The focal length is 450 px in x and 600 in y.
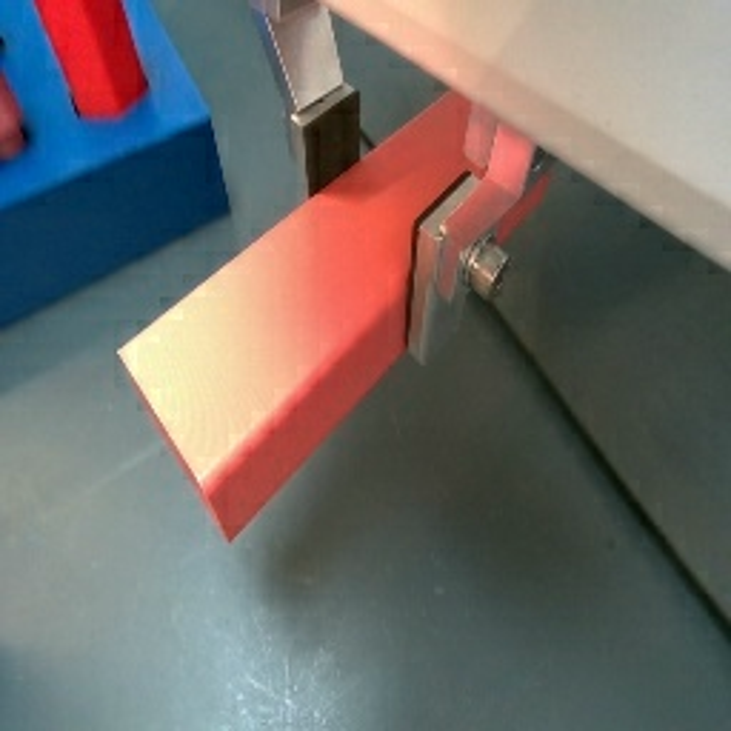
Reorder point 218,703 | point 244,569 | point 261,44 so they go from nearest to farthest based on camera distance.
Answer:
point 218,703 → point 244,569 → point 261,44

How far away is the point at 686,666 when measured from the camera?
167mm

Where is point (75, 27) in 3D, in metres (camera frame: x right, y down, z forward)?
(-0.132, -0.119, 0.207)

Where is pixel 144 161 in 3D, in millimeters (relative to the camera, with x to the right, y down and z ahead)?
(-110, -79, 228)

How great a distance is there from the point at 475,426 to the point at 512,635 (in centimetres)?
6.9

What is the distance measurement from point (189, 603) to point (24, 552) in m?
0.074

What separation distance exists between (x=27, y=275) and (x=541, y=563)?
0.267m

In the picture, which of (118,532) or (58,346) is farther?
(58,346)

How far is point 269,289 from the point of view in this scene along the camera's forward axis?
128mm

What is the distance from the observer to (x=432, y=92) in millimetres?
264

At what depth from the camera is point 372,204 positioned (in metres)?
0.145

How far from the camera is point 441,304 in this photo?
127 mm

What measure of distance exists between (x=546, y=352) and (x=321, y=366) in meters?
0.140

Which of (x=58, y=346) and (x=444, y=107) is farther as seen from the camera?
(x=58, y=346)

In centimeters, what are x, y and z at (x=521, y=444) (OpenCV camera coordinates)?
(7.6, 2.7, 20.7)

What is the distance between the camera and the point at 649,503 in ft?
0.602

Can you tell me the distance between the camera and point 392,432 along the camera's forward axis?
0.686 ft

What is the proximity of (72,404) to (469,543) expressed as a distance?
193mm

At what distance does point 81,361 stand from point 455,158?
196 mm

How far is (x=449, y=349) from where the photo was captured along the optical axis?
23.0 cm

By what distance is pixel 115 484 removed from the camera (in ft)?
0.649

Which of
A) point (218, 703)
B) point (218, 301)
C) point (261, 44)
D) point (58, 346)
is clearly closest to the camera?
point (218, 301)

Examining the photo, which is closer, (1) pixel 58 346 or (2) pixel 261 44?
(1) pixel 58 346
